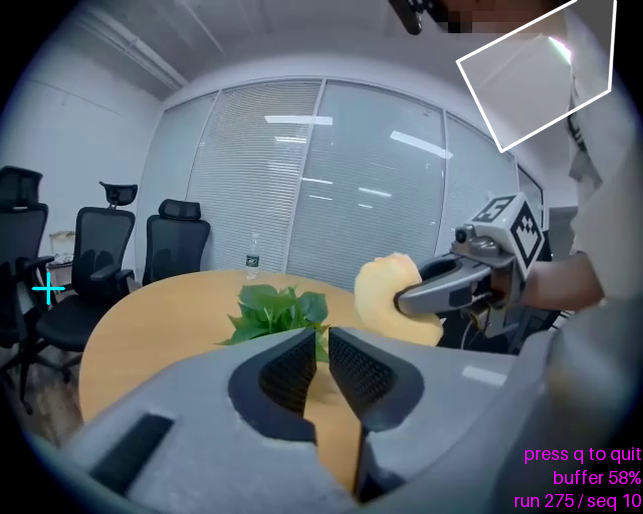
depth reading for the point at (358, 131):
97.5 cm.
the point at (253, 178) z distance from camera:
106.8 cm.
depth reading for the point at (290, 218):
107.4 cm.
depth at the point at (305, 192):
105.2 cm.
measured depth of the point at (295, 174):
104.5 cm.
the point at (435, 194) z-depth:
98.9 cm.
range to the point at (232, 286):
61.5 cm.
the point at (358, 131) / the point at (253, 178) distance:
90.0 cm.
